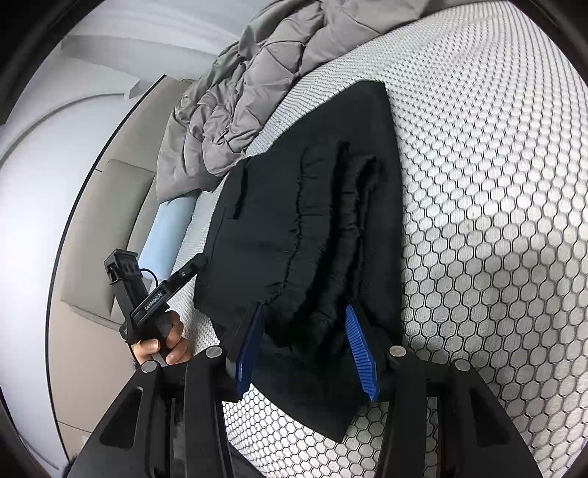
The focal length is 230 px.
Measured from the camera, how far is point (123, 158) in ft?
3.368

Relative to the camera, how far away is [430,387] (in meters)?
0.061

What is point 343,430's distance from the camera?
105mm

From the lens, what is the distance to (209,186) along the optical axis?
2.485 ft

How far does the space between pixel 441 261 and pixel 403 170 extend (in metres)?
0.078

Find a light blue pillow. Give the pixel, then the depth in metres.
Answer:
[169,235], 0.772 metres

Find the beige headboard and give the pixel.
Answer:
(103,235)

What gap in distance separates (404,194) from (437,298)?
0.078 meters

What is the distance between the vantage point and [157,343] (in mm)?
251

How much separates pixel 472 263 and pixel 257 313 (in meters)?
0.117

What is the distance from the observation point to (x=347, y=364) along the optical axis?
127 mm

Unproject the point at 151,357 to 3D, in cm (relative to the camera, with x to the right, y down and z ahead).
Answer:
(-22.9, 16.0, 25.7)

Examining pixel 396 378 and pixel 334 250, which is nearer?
pixel 396 378

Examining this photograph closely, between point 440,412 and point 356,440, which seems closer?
point 440,412

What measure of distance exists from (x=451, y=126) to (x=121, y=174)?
5.202 ft

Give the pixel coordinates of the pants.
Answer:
[294, 221]

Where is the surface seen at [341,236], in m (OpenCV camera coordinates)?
(0.026, -0.009, 0.149)

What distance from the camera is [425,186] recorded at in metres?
0.134

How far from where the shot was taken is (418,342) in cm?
10.6

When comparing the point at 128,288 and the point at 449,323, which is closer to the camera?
the point at 449,323
